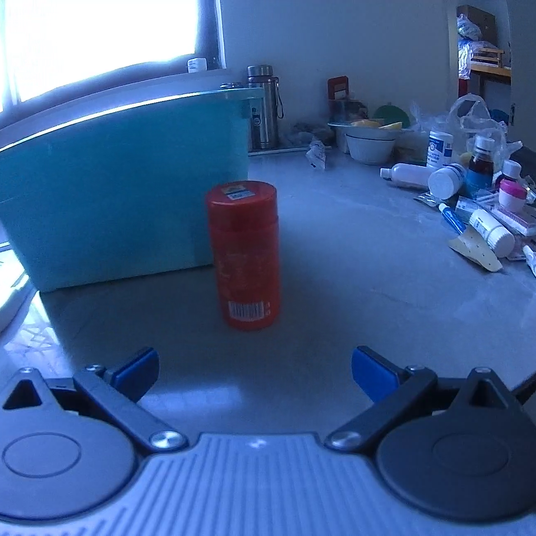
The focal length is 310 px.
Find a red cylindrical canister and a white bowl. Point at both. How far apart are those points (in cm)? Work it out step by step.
Red cylindrical canister: pixel (244, 255), depth ~ 20.1 cm
White bowl: pixel (369, 144), depth ~ 56.9 cm
Difference in the image plane ~ 35.6 cm
Depth difference = 56.9 - 20.1 = 36.8 cm
Distance = sqrt(difference in the image plane**2 + depth difference**2) = sqrt(35.6**2 + 36.8**2) = 51.2 cm
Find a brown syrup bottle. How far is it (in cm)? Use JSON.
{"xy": [480, 167], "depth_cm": 36.3}
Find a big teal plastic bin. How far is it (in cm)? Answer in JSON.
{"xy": [107, 181], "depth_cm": 23.1}
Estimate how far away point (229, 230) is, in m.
0.19
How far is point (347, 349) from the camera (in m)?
0.22
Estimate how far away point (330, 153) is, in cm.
69.1
